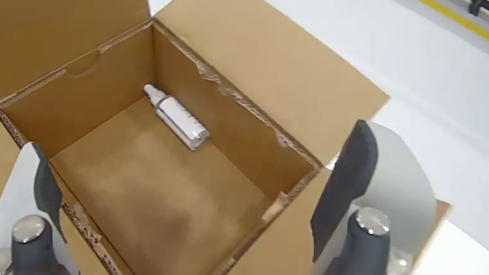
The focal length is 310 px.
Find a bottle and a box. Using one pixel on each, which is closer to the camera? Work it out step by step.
Bottle: pixel (178, 117), depth: about 48.3 cm
Box: pixel (77, 93), depth: about 42.2 cm
Depths: 42.2 < 48.3
Closer: box
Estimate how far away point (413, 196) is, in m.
0.08
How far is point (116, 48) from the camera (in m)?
0.42
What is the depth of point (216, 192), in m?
0.46
